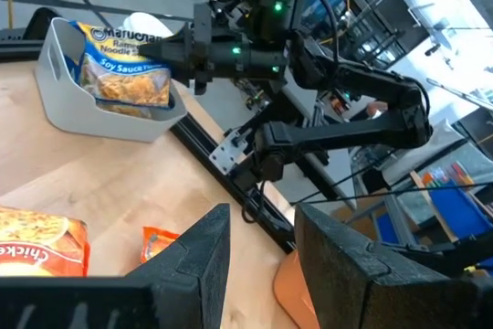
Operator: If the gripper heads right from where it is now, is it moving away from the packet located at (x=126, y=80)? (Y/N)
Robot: Y
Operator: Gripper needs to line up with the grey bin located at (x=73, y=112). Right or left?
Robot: left
